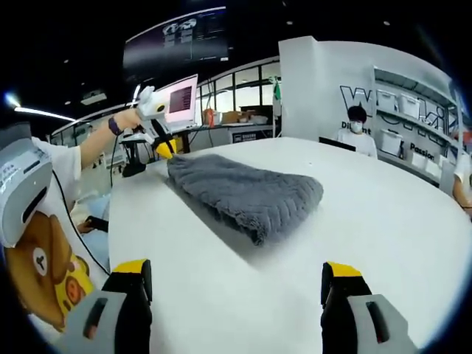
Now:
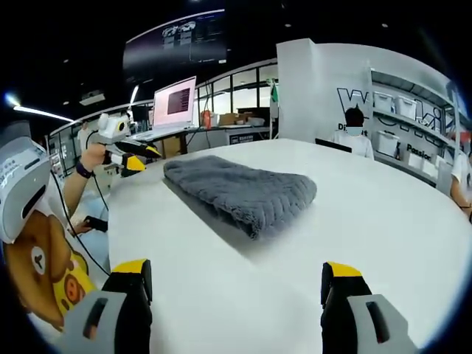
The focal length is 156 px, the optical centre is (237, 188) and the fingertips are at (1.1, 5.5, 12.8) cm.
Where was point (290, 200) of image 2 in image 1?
[297, 204]
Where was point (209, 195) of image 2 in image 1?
[212, 197]
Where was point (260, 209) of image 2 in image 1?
[265, 214]
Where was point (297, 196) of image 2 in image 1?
[303, 200]
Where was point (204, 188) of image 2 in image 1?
[207, 190]
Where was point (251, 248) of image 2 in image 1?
[255, 253]
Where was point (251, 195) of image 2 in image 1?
[256, 197]
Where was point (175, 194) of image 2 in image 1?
[177, 195]
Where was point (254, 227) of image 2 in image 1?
[259, 234]
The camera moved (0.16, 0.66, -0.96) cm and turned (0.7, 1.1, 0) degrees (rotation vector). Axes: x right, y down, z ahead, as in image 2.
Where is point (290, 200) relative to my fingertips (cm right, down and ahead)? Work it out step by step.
In image 1: (297, 204)
Lens distortion: small
Without the rotation = (297, 204) rotated by (-0.7, -1.1, 0) degrees = (294, 206)
Disparity in y = 206 − 200 = 6 px, too small to triangulate
Depth by eye ≈ 21.7 cm
Right of the camera ≈ 7.8 cm
Down from the camera ≈ 1.6 cm
From the fingertips = (right, down, depth) − fingertips = (7.8, 1.6, 21.7) − (1.1, 5.5, 12.8) = (6.7, -3.9, 8.9) cm
Between the fingers? no
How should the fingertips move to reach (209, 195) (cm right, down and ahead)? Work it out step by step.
In image 1: (212, 197)
Lens distortion: small
Without the rotation = (212, 197) rotated by (-0.7, -1.1, 0) degrees = (209, 199)
Disparity in y = 199 − 195 = 4 px, too small to triangulate
Depth by eye ≈ 24.2 cm
Right of the camera = (x − centre x) × depth ÷ focal length = (209 − 237) × 24.2 ÷ 156 = -4.3 cm
Down from the camera = (y − centre y) × depth ÷ focal length = (195 − 188) × 24.2 ÷ 156 = 1.1 cm
From the fingertips = (right, down, depth) − fingertips = (-4.3, 1.1, 24.2) − (1.1, 5.5, 12.8) = (-5.4, -4.4, 11.4) cm
Between the fingers? no
